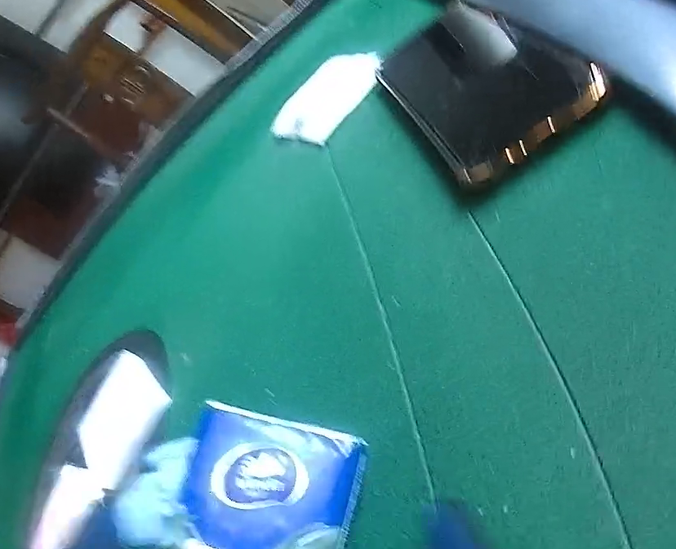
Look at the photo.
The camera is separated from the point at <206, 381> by 252 millimetres.
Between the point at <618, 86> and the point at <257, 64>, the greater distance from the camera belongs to the point at <257, 64>.
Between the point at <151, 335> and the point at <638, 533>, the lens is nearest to the point at <638, 533>.
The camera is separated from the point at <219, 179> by 409 millimetres.
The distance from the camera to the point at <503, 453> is 128 millimetres.
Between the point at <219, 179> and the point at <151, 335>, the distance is 148 millimetres.
